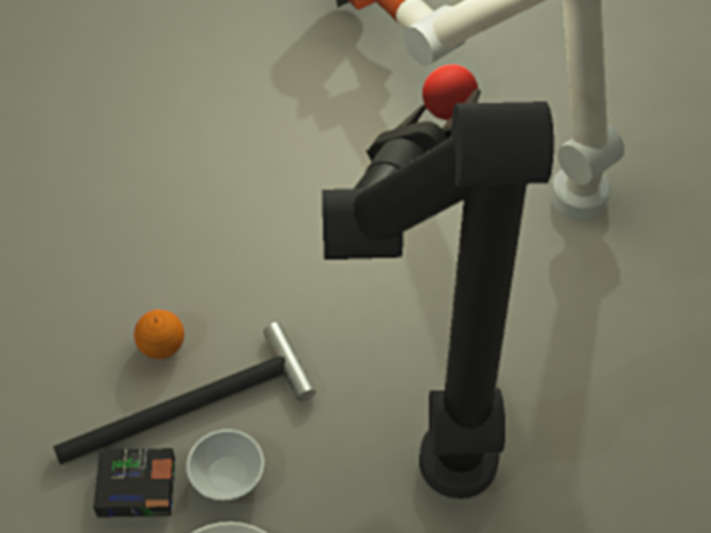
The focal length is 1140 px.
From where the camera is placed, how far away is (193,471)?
1375 millimetres

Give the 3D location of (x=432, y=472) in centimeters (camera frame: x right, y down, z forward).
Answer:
(9.2, 24.7, 136.2)

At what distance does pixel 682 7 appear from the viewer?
1895 mm

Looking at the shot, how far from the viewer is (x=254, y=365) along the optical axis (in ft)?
4.875

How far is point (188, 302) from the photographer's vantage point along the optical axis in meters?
1.541

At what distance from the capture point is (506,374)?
148.2 cm

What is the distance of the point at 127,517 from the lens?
1.361 metres

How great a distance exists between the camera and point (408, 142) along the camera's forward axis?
123.5 centimetres

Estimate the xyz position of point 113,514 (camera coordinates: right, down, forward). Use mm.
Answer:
(-288, 295, 1354)

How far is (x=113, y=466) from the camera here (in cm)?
136.8

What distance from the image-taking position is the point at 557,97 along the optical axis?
1772mm
